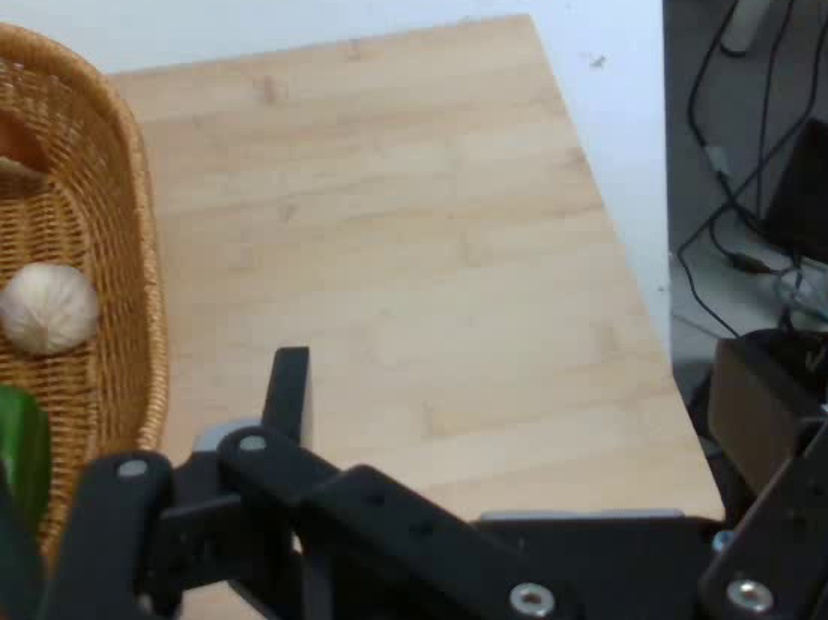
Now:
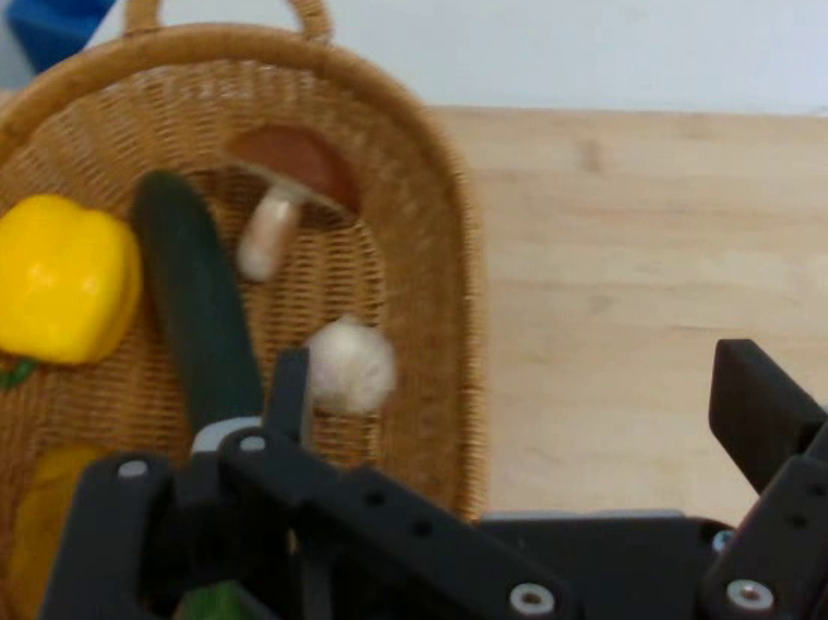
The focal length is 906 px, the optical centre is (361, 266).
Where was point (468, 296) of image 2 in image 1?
[136, 211]
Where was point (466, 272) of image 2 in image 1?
[132, 193]
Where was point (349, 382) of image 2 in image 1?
[45, 314]
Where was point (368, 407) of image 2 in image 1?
[73, 337]
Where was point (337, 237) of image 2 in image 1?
[38, 202]
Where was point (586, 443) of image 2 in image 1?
[286, 329]
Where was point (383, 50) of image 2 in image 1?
[70, 34]
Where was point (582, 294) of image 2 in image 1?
[270, 208]
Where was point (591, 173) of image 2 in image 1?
[267, 105]
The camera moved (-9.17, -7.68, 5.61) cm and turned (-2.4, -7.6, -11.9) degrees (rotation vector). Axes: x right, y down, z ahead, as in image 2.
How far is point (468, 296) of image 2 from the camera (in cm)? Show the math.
Same point in image 1: (136, 211)
Lens distortion: small
With the camera's turn undone = (136, 211) rotated by (2.4, 7.6, 11.9) degrees = (278, 143)
Disparity in x = 278 - 468 = -190 px
Pixels from centre = 278 - 361 = -83 px
Depth = (focal length · move right - pixels from centre · move ahead) / disparity = (906 · (-9.17) - (-83) · 5.61) / (-190) = (-8308.02 - (-465.63)) / (-190) = -7842.39 / (-190) = 41.3 cm
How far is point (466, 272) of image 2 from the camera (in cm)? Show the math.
Same point in image 1: (132, 193)
Lens distortion: small
With the camera's turn undone = (132, 193) rotated by (2.4, 7.6, 11.9) degrees = (278, 124)
Disparity in x = 278 - 466 = -188 px
Pixels from centre = 278 - 361 = -83 px
Depth = (focal length · move right - pixels from centre · move ahead) / disparity = (906 · (-9.17) - (-83) · 5.61) / (-188) = (-8308.02 - (-465.63)) / (-188) = -7842.39 / (-188) = 41.7 cm
